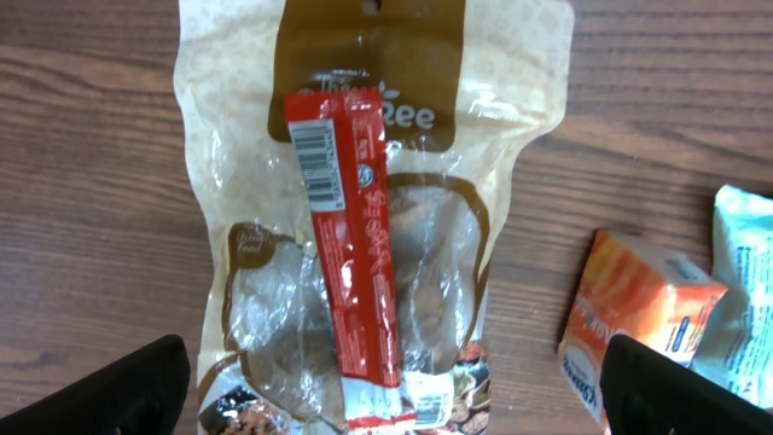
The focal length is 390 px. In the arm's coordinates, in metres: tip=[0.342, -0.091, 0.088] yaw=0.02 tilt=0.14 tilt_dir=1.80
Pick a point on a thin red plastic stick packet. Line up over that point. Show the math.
Thin red plastic stick packet: at (356, 242)
Spot straight below the gripper: (390, 258)
Offset right in the picture ≈ -0.013 m
Offset up in the picture ≈ 0.006 m
Picture right, in the arm's axes = (cos(yaw), sin(yaw)) = (cos(0.02), sin(0.02)) = (1.000, 0.020)
Picture up, in the arm's axes = (-sin(yaw), cos(yaw)) = (-0.020, 1.000)
Move = offset right × picture right + offset up × picture up = -0.013 × (1.000, 0.020) + 0.006 × (-0.020, 1.000) = (-0.013, 0.006) m
Goal = tip + move = (0.342, -0.091) + (-0.013, 0.006) = (0.329, -0.085) m
Length of the move = √((-0.013)² + 0.006²) = 0.014 m
Lined up before the move (within 0.02 m)? 0.014 < 0.02, so yes
